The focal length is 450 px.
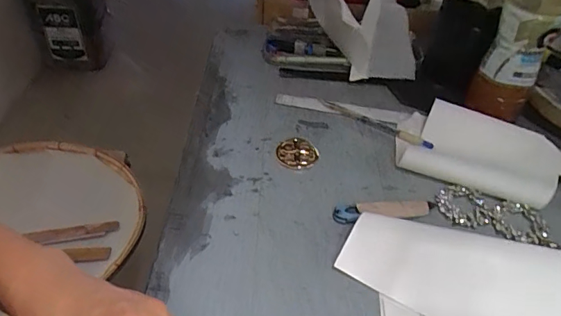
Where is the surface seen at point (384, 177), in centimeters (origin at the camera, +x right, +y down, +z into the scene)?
(10.7, 2.0, 46.5)

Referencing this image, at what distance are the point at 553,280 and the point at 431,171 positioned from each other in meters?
0.150

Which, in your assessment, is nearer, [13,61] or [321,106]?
[321,106]

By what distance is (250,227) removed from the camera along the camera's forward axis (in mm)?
419

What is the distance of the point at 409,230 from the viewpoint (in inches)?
15.70

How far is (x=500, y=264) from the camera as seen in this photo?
0.368 meters

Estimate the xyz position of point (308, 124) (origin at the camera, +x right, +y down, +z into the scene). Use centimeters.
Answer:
(3.3, -3.9, 52.4)

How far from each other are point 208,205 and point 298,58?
28.0 cm

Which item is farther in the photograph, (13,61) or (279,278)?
(13,61)

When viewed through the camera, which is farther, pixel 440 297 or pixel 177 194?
pixel 177 194

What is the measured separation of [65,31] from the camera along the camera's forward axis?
179.8cm

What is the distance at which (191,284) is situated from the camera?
37.1 centimetres

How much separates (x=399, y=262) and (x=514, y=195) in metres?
0.157

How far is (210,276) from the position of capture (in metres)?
0.378

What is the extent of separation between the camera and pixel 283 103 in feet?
1.855

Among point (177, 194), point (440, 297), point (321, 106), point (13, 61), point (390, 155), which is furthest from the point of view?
point (13, 61)

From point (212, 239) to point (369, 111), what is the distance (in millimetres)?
254

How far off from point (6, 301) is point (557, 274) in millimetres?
401

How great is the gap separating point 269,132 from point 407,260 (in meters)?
0.212

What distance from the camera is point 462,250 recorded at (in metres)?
0.380

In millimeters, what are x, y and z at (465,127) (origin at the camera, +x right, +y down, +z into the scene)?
(209, -34, 511)

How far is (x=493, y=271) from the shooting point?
14.41 inches

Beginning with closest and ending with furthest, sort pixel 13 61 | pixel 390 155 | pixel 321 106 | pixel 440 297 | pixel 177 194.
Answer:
pixel 440 297 → pixel 177 194 → pixel 390 155 → pixel 321 106 → pixel 13 61
